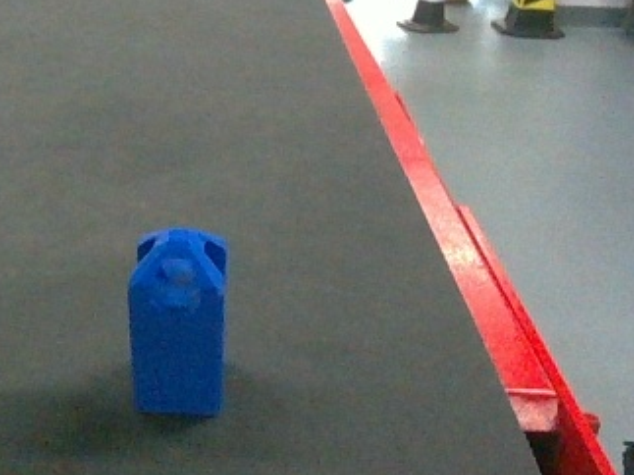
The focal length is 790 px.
Compute the depth of the spot at pixel column 128, row 393 in camera coordinates.
A) 41.0 cm B) 22.1 cm
A) 41.0 cm
Camera distance of the spot at pixel column 195, row 271?
A) 23.4 cm B) 36.5 cm
B) 36.5 cm
How far from the camera would you say the spot at pixel column 252, row 403 is?
A) 41.6 cm B) 26.4 cm C) 65.7 cm D) 16.7 cm
A) 41.6 cm
Measured from the camera, is the spot at pixel column 38, row 456 farther than the spot at pixel column 405, row 397?
A) No B) Yes
A) No
Distance to the spot at pixel column 81, row 232 exceeds distance to the spot at pixel column 30, row 393 by how much?
A) 27.9 cm B) 50.9 cm C) 8.4 cm D) 15.3 cm
D) 15.3 cm
Q: distance between the spot at pixel column 81, row 232 and the spot at pixel column 405, row 397?
A) 26.5 cm B) 63.6 cm C) 41.1 cm
A) 26.5 cm
Checking: how far is the spot at pixel column 30, row 393 from the spot at pixel column 128, row 393?
A) 3.1 cm B) 5.2 cm
B) 5.2 cm
